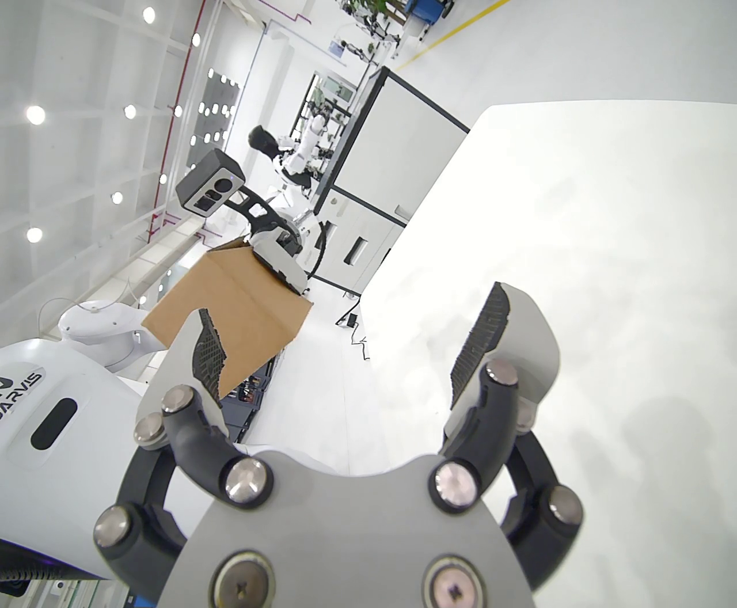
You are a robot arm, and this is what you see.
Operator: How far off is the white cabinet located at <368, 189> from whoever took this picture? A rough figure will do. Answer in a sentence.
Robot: The camera is 940 millimeters from the white cabinet located at <368, 189>.
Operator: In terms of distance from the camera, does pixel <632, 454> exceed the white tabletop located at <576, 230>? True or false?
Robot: False.
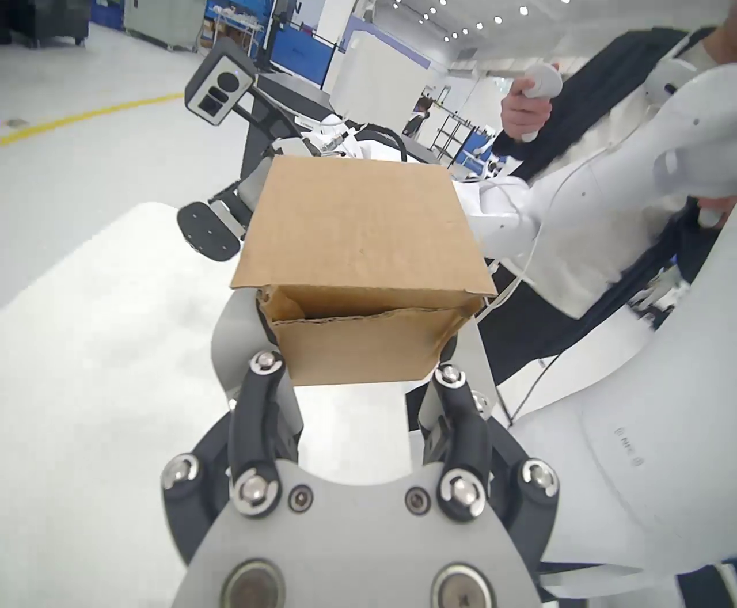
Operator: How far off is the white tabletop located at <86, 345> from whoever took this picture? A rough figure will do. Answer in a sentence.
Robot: The camera is 337 millimeters from the white tabletop located at <86, 345>.
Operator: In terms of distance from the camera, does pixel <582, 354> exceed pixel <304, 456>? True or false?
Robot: True.
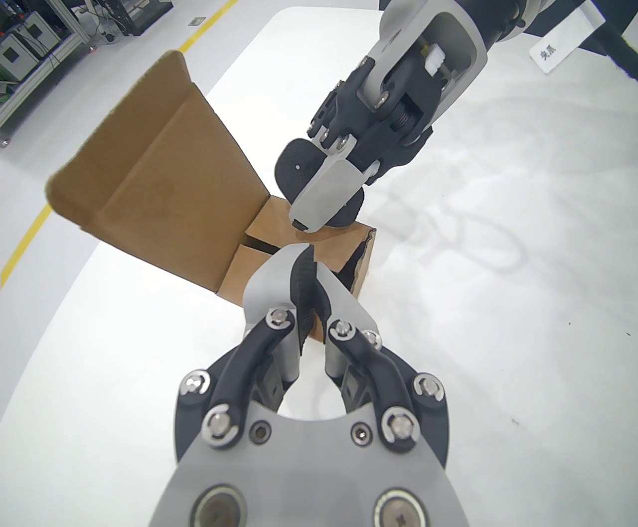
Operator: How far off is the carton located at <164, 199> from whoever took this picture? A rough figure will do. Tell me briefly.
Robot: The camera is 106 millimeters from the carton located at <164, 199>.
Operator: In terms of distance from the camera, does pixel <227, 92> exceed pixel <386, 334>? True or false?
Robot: True.
